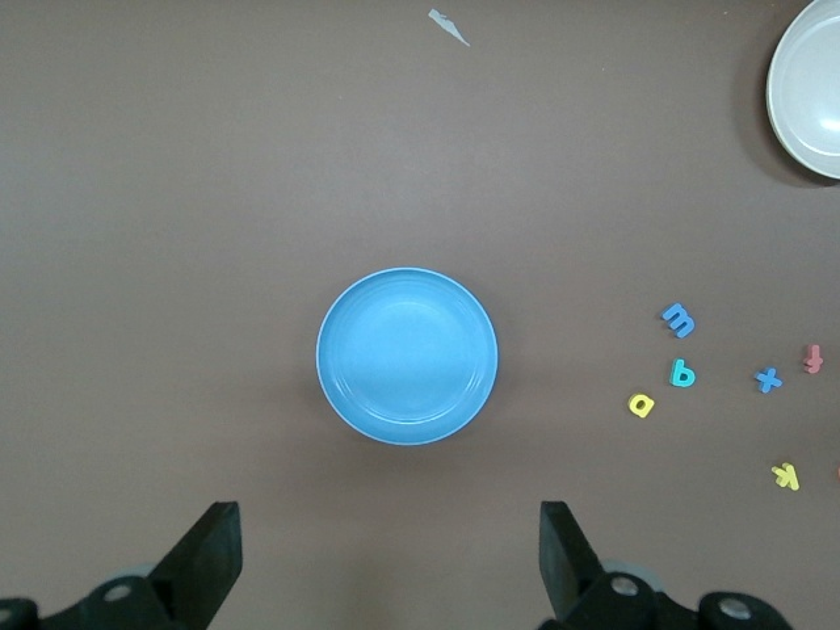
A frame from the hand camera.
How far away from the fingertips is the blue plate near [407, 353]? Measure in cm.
41.1

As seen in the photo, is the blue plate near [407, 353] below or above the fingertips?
above

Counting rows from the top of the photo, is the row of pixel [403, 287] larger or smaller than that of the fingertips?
smaller

